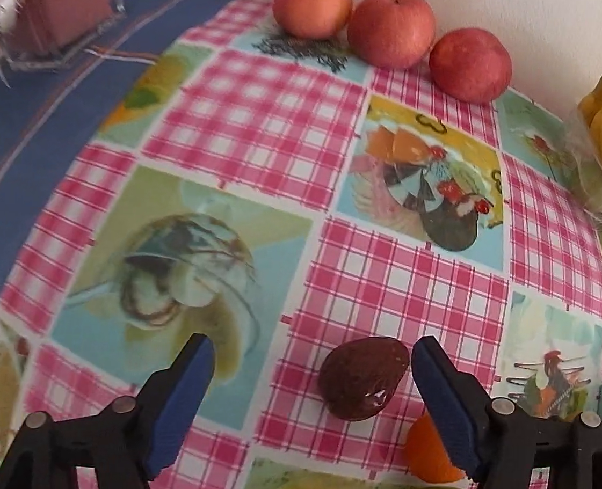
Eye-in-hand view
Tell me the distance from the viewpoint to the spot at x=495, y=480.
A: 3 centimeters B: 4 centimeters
B
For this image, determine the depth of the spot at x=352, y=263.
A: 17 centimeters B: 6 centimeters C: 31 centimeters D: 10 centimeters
A
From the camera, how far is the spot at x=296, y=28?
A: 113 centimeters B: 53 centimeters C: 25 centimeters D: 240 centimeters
C
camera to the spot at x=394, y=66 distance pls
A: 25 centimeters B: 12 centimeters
A
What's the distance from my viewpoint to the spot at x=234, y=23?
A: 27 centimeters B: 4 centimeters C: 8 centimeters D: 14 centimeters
A
